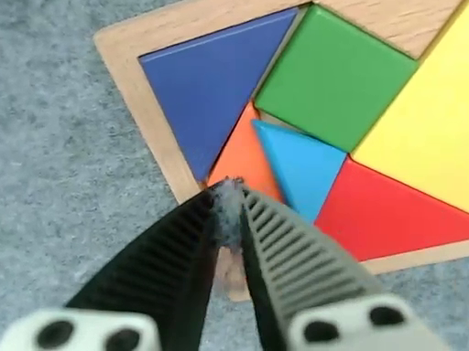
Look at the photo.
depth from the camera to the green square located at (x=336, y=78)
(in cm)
12.1
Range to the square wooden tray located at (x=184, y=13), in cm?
11.4
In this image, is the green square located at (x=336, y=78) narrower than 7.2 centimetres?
yes
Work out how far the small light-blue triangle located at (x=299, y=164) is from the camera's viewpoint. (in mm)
136
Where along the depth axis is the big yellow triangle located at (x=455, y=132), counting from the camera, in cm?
13.0
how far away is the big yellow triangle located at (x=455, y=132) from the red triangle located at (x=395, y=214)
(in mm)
36
